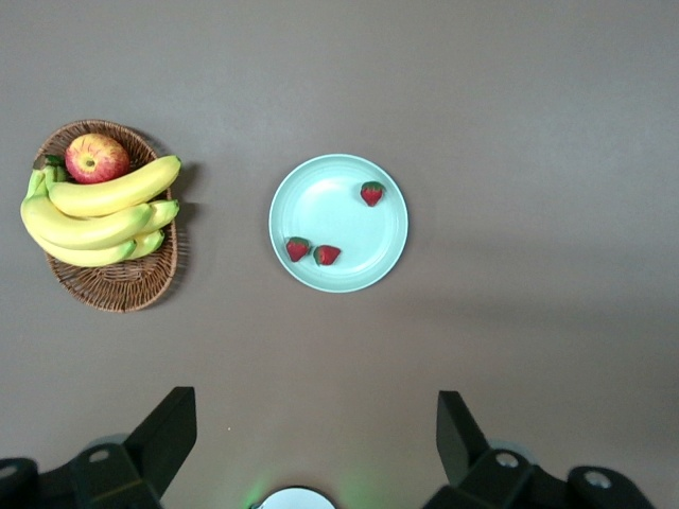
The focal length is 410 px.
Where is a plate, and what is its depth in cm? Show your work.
Pixel: (319, 206)
Opposite edges: (338, 154), (338, 292)
Size in pixels = 292 − 154 = 138 px
Real size ≈ 19.9 cm
Distance from the camera = focal length × real size ÷ size in pixels = 410 × 19.9 ÷ 138 = 59.1 cm
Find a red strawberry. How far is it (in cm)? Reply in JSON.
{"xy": [371, 190], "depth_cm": 57.1}
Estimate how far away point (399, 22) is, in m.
0.555
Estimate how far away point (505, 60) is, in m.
0.559
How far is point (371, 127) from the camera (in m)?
0.584
